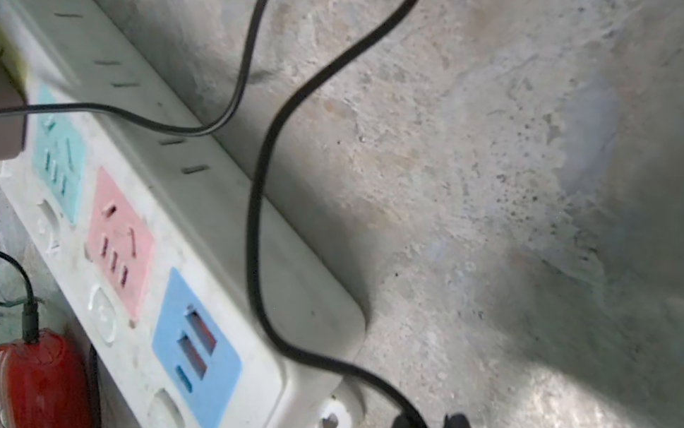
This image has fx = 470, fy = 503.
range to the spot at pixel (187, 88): 17 cm.
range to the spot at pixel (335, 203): 14 cm.
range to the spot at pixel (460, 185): 11 cm.
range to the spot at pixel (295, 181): 15 cm.
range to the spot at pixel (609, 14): 8 cm.
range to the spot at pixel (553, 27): 9 cm.
